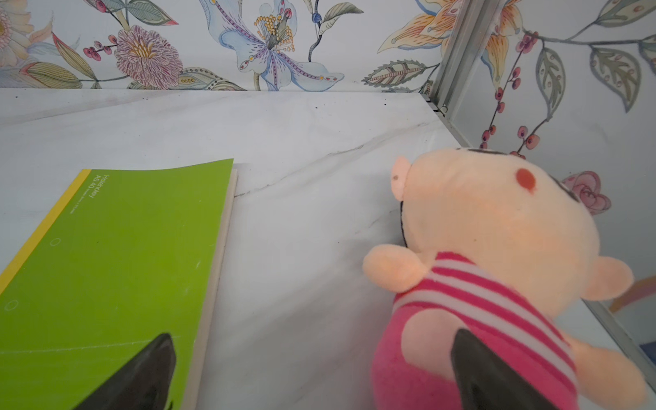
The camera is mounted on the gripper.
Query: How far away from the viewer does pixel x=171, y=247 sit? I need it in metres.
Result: Approximately 0.207 m.
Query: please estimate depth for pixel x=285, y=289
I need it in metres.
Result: Approximately 0.200 m.
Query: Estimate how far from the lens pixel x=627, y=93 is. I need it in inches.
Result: Approximately 10.5 in.
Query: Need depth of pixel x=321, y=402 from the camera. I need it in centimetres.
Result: Approximately 15.7 cm.
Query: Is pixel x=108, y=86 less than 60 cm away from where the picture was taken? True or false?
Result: True.
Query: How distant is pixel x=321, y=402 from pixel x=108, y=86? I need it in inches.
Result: Approximately 19.4 in.
